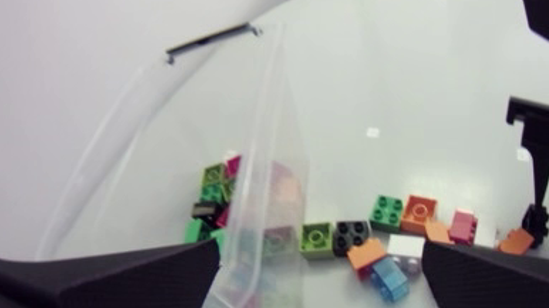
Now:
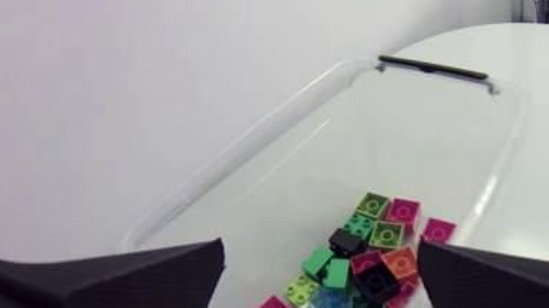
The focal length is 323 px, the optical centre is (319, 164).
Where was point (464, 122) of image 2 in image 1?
[245, 60]
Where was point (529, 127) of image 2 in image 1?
[347, 58]
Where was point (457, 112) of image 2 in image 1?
[238, 55]
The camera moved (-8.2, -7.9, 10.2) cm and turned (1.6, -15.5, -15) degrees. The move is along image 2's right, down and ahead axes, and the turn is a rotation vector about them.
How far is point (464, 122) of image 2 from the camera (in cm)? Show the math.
Same point in image 1: (245, 60)
Lens distortion: too large to triangulate
Depth by eye ≈ 25.8 cm
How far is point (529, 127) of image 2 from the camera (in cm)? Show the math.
Same point in image 1: (347, 58)
Lens distortion: too large to triangulate
Depth by eye ≈ 41.9 cm
